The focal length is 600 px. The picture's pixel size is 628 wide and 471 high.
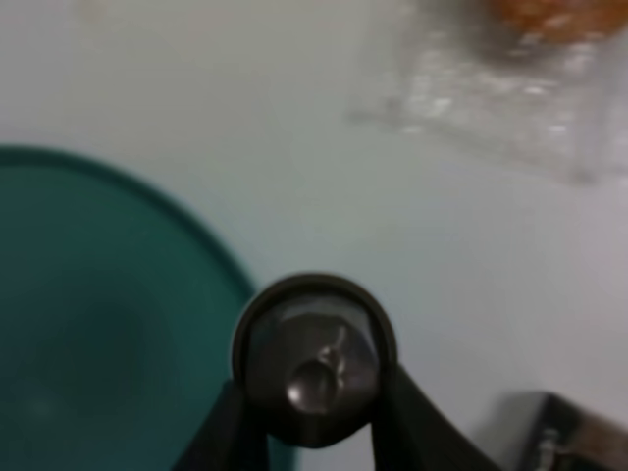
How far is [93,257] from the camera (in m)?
0.261

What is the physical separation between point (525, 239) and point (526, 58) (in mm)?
78

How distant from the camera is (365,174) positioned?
259mm

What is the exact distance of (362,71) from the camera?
263 millimetres

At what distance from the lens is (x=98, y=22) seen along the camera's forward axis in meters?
0.273

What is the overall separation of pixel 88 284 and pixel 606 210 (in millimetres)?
222

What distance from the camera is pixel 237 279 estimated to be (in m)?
0.258

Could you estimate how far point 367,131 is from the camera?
0.260m

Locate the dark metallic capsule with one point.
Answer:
(314, 358)

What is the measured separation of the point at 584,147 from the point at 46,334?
0.243 metres

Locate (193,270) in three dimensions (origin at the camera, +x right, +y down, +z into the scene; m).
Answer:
(-0.052, 0.017, 0.260)

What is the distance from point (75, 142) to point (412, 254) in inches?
6.21

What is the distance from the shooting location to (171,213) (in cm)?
26.2

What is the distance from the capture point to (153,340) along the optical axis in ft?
0.845

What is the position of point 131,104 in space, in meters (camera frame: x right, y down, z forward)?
(-0.080, -0.057, 0.267)
